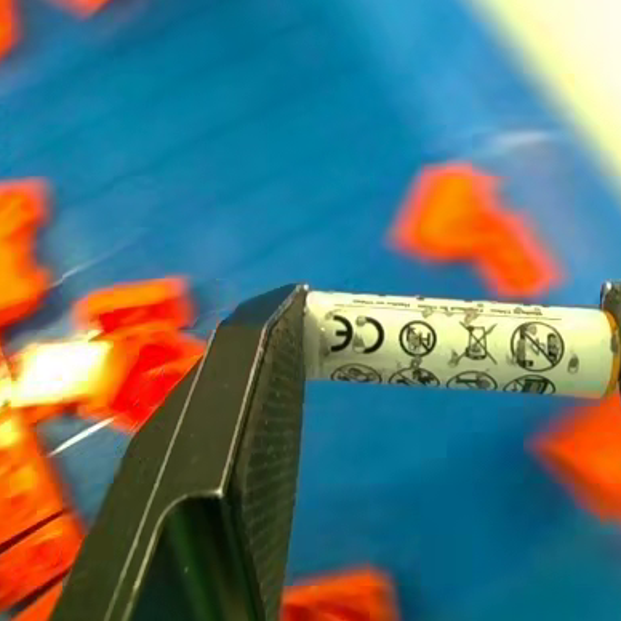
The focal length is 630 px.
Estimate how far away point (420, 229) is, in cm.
21.0
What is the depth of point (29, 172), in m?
0.22
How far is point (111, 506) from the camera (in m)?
0.06
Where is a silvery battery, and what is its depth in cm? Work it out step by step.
Position in the image: (458, 344)
Edges: (458, 388), (464, 301)
Apparent size = √((464 − 458)² + (388 − 301)²) = 87 px
True size ≈ 1.3 cm
Depth = focal length × true size ÷ apparent size = 630 × 1.3 ÷ 87 = 9.4 cm
